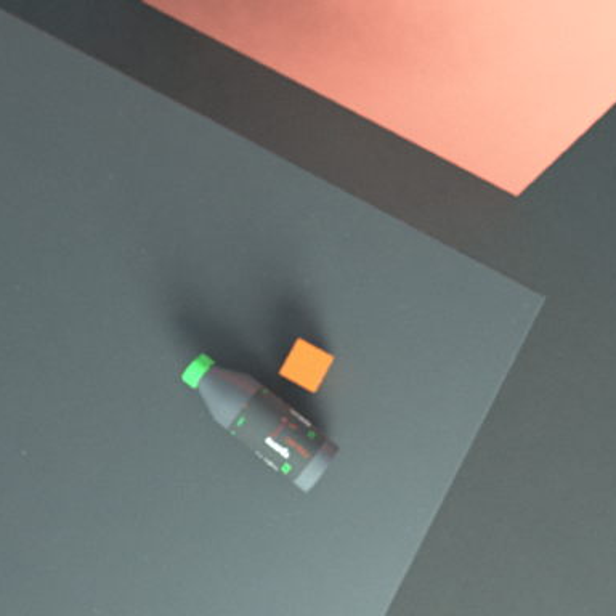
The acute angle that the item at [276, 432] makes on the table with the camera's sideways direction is 38°.
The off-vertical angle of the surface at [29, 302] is 90°.
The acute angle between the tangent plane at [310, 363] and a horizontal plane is 0°.
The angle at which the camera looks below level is 83°.
